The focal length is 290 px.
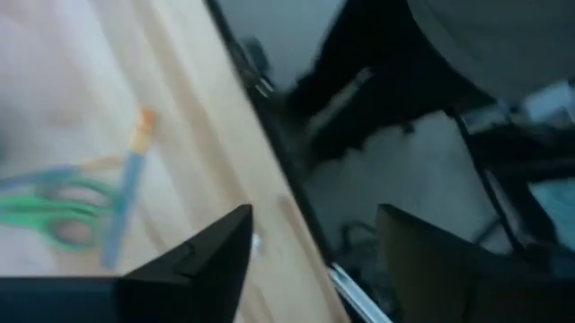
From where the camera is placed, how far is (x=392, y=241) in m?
0.093

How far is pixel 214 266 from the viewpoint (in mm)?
67

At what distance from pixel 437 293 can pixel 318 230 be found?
0.362m

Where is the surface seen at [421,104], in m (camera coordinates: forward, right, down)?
(0.707, 0.321, -0.146)

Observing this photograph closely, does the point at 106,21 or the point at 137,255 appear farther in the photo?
the point at 106,21

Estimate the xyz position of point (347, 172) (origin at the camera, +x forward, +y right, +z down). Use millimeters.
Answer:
(1459, 286, 42)

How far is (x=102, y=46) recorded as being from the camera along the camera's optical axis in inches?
13.63

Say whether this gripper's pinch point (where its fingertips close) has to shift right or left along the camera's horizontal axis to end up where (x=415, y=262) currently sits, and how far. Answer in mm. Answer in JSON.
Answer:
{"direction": "right", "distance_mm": 25}

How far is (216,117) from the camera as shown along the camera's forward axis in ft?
1.282

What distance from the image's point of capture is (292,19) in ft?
5.224

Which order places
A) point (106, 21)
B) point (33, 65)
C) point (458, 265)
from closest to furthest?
point (458, 265) → point (33, 65) → point (106, 21)

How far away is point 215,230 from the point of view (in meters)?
0.082

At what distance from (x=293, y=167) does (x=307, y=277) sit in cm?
15.7

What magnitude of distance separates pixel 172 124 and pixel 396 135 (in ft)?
4.826

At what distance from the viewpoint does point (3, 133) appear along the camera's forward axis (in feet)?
0.966

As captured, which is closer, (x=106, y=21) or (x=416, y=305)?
(x=416, y=305)

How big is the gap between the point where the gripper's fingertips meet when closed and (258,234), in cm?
29.4

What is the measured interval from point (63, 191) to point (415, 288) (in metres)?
0.357

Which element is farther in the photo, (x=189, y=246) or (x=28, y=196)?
(x=28, y=196)

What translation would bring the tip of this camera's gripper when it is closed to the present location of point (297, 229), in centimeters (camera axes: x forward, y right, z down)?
(30.4, 0.1, 7.3)

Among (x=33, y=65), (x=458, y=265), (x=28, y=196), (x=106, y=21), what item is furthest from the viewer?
(x=106, y=21)

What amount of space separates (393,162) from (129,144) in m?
1.464

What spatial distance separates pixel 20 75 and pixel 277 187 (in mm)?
316

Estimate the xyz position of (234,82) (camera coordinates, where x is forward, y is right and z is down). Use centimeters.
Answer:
(41.0, -7.8, -11.5)

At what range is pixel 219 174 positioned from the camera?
380 millimetres

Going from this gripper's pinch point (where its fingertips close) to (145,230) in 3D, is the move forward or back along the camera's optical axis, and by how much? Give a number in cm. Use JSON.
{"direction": "forward", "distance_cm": 22.4}

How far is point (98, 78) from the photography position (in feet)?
1.112
